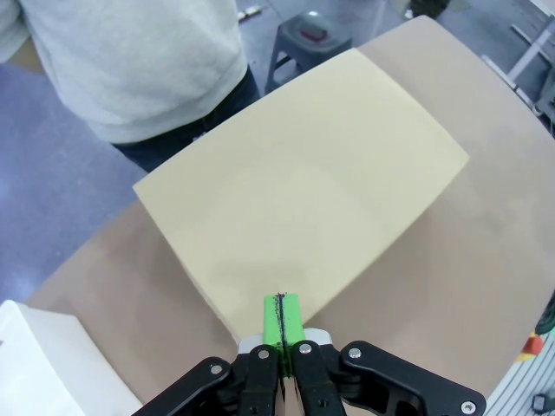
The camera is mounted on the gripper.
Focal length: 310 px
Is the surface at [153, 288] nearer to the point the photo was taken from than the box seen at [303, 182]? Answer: Nope
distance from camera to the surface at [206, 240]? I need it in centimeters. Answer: 29.5 cm
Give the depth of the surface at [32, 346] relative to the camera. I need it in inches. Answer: 9.2 in
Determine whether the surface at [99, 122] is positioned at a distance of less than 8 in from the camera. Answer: Nope
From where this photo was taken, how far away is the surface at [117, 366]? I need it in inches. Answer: 14.2 in
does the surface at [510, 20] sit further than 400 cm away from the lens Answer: Nope
